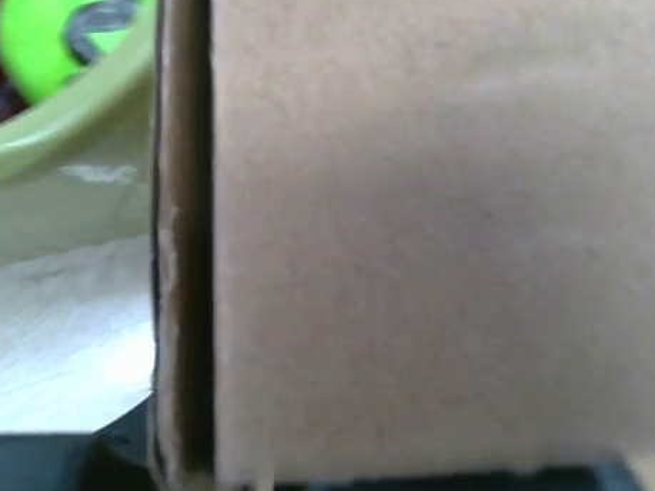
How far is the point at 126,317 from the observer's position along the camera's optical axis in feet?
0.879

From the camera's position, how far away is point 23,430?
260 millimetres

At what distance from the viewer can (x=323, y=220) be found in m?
0.050

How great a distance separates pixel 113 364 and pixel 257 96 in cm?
24.6

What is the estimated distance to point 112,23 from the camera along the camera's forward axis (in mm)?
150

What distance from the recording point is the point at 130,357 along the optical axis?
26.5 centimetres

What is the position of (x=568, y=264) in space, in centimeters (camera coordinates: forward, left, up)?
(5.0, -2.1, -0.2)

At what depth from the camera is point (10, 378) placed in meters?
0.266

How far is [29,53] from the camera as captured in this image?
155 millimetres

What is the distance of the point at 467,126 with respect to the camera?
5.1cm

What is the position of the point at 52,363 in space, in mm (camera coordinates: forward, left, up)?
(266, 136, -58)

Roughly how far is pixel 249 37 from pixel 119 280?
242 millimetres

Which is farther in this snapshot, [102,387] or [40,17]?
[102,387]

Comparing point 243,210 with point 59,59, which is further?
point 59,59

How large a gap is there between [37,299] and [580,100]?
28.0cm

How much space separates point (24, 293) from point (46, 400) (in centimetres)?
5.4

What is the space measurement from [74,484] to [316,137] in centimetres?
3.6

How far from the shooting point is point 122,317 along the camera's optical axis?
26.8cm

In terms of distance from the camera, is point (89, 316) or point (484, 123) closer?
point (484, 123)

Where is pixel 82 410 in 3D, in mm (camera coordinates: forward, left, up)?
(262, 119, -80)

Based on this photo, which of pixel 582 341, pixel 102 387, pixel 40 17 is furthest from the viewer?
pixel 102 387

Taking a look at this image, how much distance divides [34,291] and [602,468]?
0.289m

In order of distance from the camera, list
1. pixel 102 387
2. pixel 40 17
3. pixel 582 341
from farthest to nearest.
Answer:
pixel 102 387
pixel 40 17
pixel 582 341
